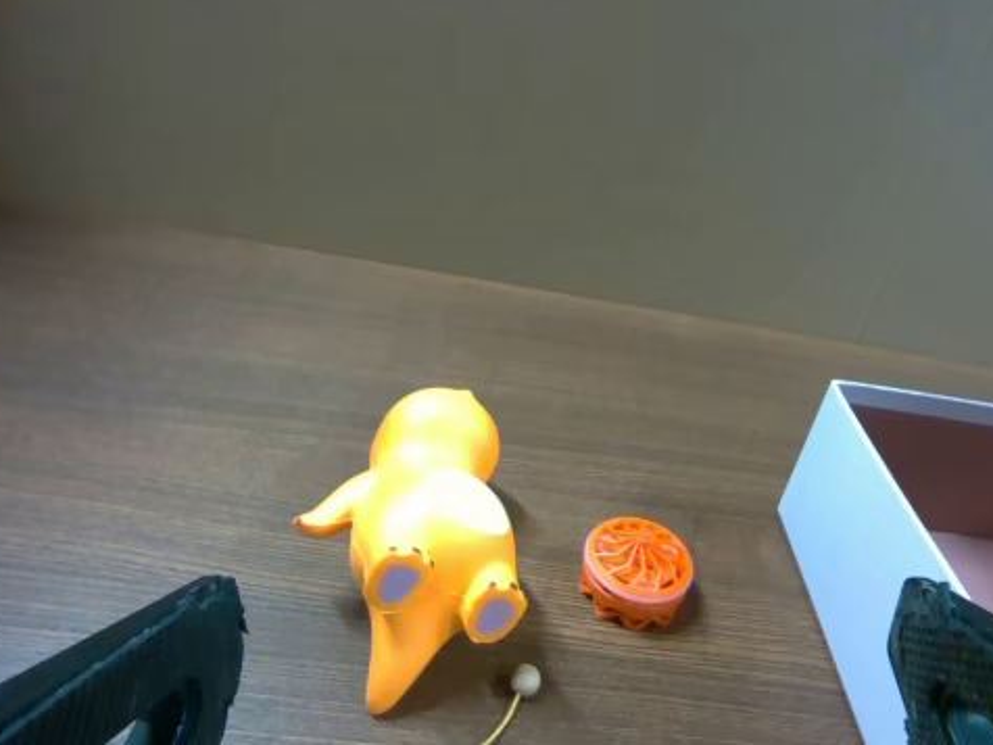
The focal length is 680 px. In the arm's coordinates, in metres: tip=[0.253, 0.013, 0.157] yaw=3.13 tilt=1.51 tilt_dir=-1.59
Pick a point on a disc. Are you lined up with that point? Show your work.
Disc: at (637, 572)
Spot straight below the gripper: below the picture
Error right in the picture ≈ 0.056 m
Error up in the picture ≈ 0.156 m
Picture right, in the arm's axes = (cos(yaw), sin(yaw)) = (cos(3.13), sin(3.13)) = (-1.000, 0.012)
Picture up, in the arm's axes = (-sin(yaw), cos(yaw)) = (-0.012, -1.000)
Move = error right * picture right + error up * picture up = 0.056 * (-1.000, 0.012) + 0.156 * (-0.012, -1.000) = (-0.058, -0.155) m
New position = tip + move = (0.253, 0.013) + (-0.058, -0.155) = (0.195, -0.142) m
Length of the move = sqrt((-0.058)^2 + (-0.155)^2) = 0.165 m
Lined up (within 0.02 m)? 0.165 >= 0.02, so no
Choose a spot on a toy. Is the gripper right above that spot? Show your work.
Toy: at (432, 539)
Spot straight below the gripper: below the picture
Error right in the picture ≈ -0.032 m
Error up in the picture ≈ 0.115 m
Picture right, in the arm's axes = (cos(yaw), sin(yaw)) = (cos(3.13), sin(3.13)) = (-1.000, 0.012)
Picture up, in the arm's axes = (-sin(yaw), cos(yaw)) = (-0.012, -1.000)
Move = error right * picture right + error up * picture up = -0.032 * (-1.000, 0.012) + 0.115 * (-0.012, -1.000) = (0.031, -0.115) m
New position = tip + move = (0.253, 0.013) + (0.031, -0.115) = (0.284, -0.102) m
Length of the move = sqrt(0.031^2 + (-0.115)^2) = 0.119 m
Lined up (within 0.02 m)? 0.119 >= 0.02, so no
